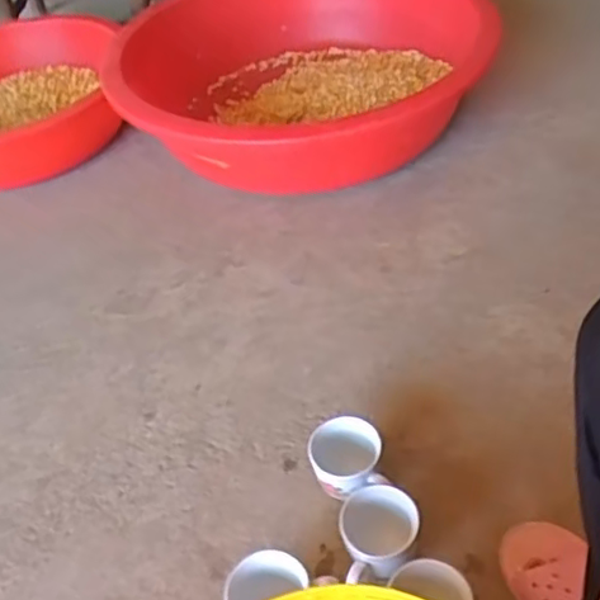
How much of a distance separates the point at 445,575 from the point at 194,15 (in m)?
1.165

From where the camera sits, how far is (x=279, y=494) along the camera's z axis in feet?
2.652

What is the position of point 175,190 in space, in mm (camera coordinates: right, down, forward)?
(-215, -189, 1242)

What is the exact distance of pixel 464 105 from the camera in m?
1.251

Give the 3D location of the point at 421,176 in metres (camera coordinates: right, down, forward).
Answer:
(0.206, -0.208, 1.193)

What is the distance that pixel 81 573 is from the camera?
0.774 m

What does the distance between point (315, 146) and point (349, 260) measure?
6.84 inches

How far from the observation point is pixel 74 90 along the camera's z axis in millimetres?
1442

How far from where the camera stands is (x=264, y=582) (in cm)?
68.5

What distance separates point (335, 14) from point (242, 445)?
94.4 cm

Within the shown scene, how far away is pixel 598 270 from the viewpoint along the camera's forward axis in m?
0.985

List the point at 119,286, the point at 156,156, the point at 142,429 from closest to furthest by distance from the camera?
the point at 142,429 < the point at 119,286 < the point at 156,156

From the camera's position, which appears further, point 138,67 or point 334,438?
point 138,67

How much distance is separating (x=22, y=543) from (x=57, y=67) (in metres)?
1.001

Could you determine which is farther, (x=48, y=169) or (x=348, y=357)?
(x=48, y=169)

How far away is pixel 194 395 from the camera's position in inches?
36.22

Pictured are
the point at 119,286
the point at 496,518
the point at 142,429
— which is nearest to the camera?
the point at 496,518

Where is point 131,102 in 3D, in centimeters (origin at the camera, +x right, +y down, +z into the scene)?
(-25.9, -30.4, 110.3)

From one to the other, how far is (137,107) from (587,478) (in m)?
0.895

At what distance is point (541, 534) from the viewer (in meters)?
0.717

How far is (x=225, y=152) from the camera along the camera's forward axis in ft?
3.497

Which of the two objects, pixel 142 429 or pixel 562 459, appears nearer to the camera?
pixel 562 459

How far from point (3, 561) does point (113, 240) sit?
0.529 metres
